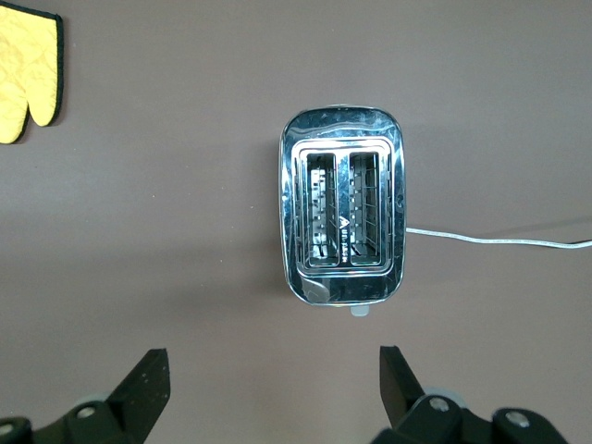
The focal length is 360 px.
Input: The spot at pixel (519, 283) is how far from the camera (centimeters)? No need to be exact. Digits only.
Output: 63
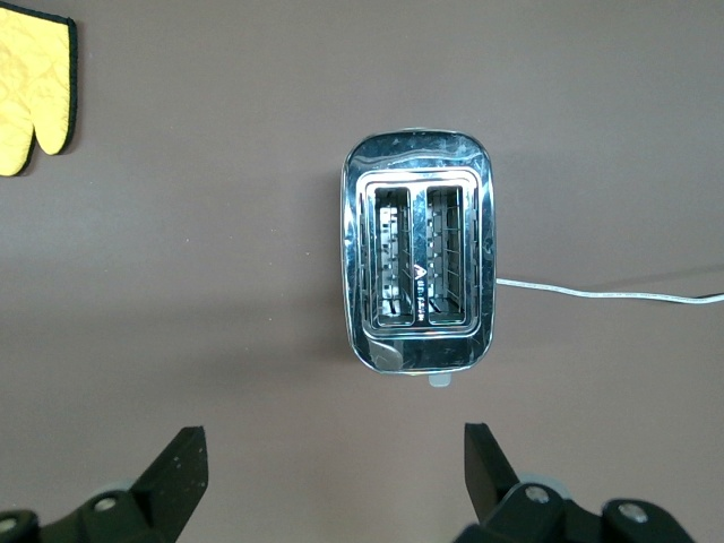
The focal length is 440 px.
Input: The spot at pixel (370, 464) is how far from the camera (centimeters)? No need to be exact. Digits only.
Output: 66
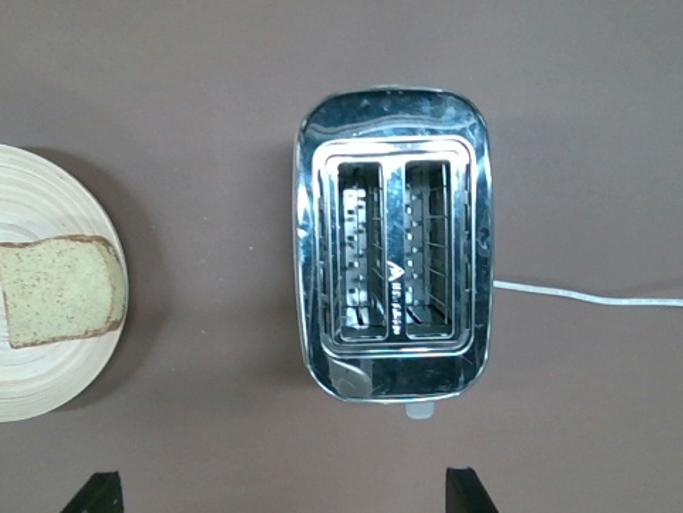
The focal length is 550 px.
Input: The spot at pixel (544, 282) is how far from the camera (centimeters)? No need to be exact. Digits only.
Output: 62
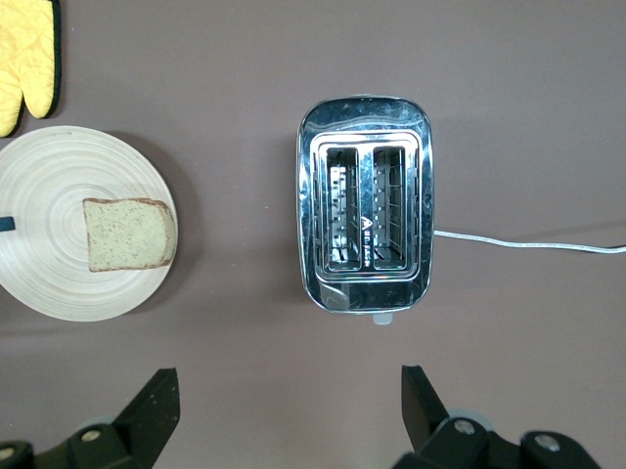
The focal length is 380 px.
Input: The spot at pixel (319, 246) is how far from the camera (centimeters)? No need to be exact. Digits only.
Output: 44
